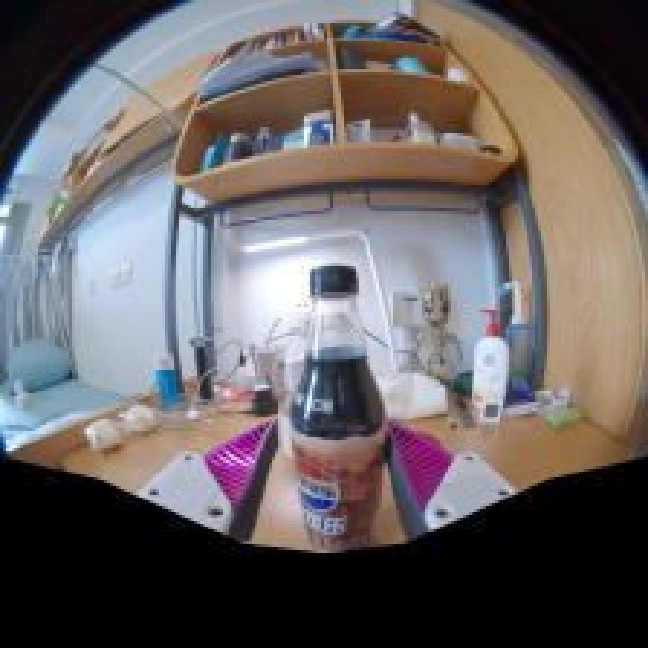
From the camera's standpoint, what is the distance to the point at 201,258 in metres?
0.710

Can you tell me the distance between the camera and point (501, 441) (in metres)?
0.289

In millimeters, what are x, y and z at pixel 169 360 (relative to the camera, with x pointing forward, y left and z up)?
(467, 338, -81)

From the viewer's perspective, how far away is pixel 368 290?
673 mm

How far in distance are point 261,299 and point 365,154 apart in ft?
1.574

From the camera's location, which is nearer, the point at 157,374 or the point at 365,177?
the point at 157,374

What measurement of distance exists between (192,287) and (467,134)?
3.350ft

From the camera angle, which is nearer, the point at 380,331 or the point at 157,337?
the point at 380,331

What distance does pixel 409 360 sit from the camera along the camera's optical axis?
581 millimetres

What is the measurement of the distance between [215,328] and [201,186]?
42.4 centimetres

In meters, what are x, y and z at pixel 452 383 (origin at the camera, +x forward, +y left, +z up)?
(0.589, -0.332, -0.159)

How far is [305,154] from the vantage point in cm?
41.4

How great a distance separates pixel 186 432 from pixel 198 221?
22.71 inches

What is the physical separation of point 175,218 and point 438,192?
0.664 metres

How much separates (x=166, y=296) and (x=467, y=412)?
722 millimetres

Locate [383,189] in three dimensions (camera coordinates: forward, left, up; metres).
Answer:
(0.533, -0.138, 0.317)

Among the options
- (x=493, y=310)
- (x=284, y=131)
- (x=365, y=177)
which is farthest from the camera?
(x=284, y=131)

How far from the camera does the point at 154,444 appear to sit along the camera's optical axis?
32.9 cm

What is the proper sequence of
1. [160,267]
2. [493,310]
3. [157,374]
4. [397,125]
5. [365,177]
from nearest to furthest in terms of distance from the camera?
[493,310] → [157,374] → [365,177] → [397,125] → [160,267]

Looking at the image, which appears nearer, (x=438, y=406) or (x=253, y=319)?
(x=438, y=406)

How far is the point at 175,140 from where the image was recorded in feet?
2.016

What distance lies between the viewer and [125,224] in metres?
0.790

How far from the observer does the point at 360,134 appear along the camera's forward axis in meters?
0.436
